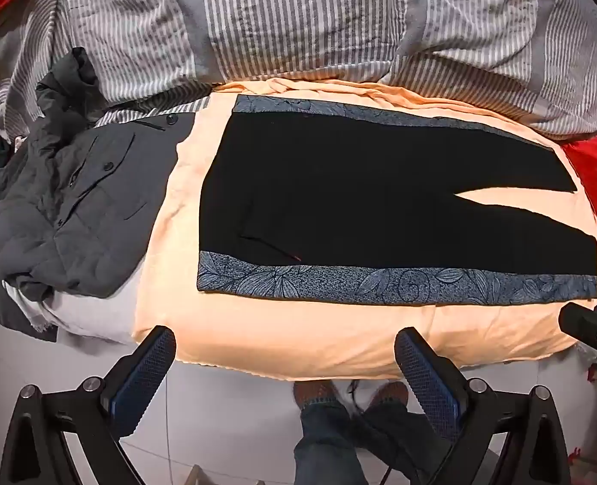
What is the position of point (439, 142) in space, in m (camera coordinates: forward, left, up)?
(0.418, -0.265, 0.187)

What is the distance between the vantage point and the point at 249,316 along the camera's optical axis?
13.08 inches

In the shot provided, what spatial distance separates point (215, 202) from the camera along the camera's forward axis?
1.201 feet

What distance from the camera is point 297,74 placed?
1.510 ft

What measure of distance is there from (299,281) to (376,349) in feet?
0.492

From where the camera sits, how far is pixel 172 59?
39.6 cm

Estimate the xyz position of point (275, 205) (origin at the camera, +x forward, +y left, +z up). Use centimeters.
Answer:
(36.3, 3.1, 5.2)

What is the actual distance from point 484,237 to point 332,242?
254mm

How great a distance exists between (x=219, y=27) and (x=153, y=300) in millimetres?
499

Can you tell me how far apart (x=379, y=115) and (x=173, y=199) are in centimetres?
39.9

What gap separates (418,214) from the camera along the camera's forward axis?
362 millimetres

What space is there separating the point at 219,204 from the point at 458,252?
36.0cm

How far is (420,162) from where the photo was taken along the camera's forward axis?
0.399 meters

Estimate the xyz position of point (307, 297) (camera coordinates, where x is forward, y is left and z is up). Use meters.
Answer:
(0.333, -0.011, -0.070)

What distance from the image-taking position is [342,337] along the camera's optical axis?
33.8 cm

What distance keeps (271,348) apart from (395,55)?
1.912 feet

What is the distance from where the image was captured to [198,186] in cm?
38.0

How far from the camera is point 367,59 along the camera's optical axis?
421mm
